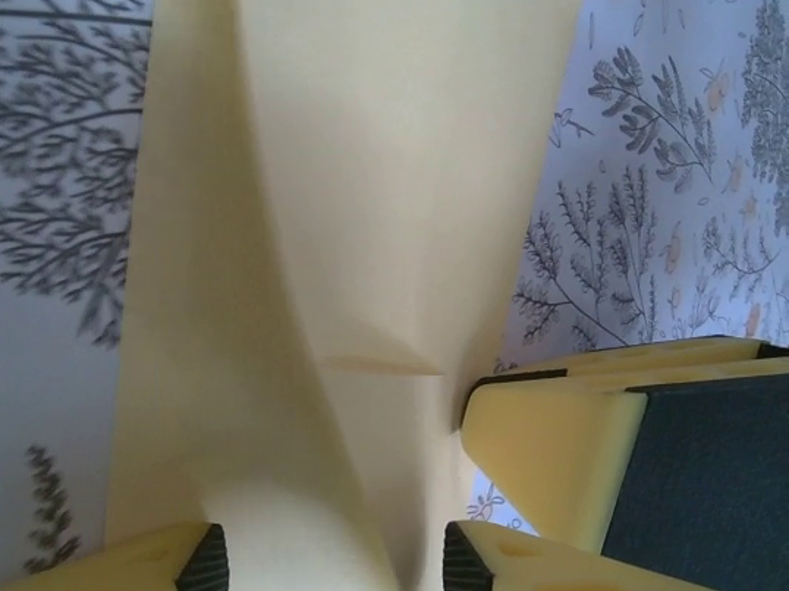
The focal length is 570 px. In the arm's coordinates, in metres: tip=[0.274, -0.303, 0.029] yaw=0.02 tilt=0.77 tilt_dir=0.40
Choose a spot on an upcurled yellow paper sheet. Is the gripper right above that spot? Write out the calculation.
Upcurled yellow paper sheet: at (343, 141)
Going straight down, the gripper lands at: (281, 514)
Offset right in the image ≈ 0.015 m
Offset up in the image ≈ 0.067 m
Image right, in the arm's axes = (cos(yaw), sin(yaw)) = (cos(0.02), sin(0.02)) = (1.000, 0.020)
Image up, in the arm's axes = (-sin(yaw), cos(yaw)) = (-0.020, 1.000)
Move = offset right × image right + offset up × image up = 0.015 × (1.000, 0.020) + 0.067 × (-0.020, 1.000) = (0.014, 0.067) m
Goal = tip + move = (0.274, -0.303) + (0.014, 0.067) = (0.288, -0.236) m
Length of the move = √(0.014² + 0.067²) = 0.068 m
Lined up (within 0.02 m)? 0.068 ≥ 0.02, so no
